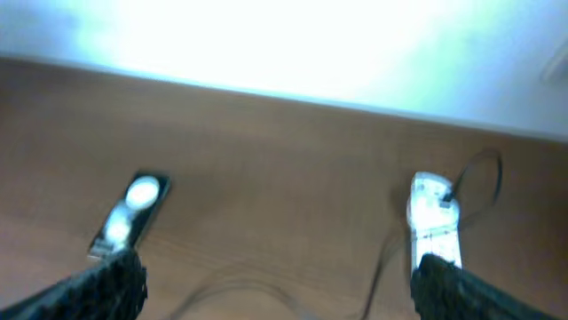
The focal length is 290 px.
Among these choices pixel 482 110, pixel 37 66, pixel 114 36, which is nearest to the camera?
pixel 482 110

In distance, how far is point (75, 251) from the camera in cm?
44.9

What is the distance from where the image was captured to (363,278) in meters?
0.424

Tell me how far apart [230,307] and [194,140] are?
337 mm

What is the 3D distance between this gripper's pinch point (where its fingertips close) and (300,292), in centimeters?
35.4

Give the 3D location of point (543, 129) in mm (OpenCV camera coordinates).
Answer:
(548, -62, 597)

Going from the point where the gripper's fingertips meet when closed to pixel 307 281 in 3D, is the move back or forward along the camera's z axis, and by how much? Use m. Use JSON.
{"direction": "forward", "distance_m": 0.327}

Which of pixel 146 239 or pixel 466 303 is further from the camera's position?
pixel 146 239

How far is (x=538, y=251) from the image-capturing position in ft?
1.478

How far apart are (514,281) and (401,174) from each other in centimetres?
22.8

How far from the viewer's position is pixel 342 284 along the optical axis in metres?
0.419

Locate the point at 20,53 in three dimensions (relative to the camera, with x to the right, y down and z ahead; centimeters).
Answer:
(-73.1, -29.5, 80.1)

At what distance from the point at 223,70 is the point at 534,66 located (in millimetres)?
618

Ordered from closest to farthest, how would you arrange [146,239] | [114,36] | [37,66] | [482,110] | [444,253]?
[444,253]
[146,239]
[482,110]
[114,36]
[37,66]

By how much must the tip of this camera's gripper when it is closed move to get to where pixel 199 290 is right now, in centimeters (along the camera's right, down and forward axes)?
(-11.8, 15.4, 31.9)

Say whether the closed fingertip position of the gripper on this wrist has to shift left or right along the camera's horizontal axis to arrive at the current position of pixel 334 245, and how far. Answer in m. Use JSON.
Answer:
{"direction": "right", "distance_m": 0.084}

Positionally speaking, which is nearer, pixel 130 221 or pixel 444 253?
pixel 444 253

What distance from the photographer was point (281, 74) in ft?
2.136

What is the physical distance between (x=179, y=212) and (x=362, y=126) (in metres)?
0.412

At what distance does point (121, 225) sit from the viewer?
0.473 meters

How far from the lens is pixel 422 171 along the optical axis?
0.554 metres

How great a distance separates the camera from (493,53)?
513 mm

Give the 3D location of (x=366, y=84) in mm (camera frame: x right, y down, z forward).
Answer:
(183, -162, 621)

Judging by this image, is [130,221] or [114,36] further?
[114,36]

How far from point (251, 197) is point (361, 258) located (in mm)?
208

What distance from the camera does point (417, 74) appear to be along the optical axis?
0.577 metres

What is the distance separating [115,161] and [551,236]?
78.6 centimetres
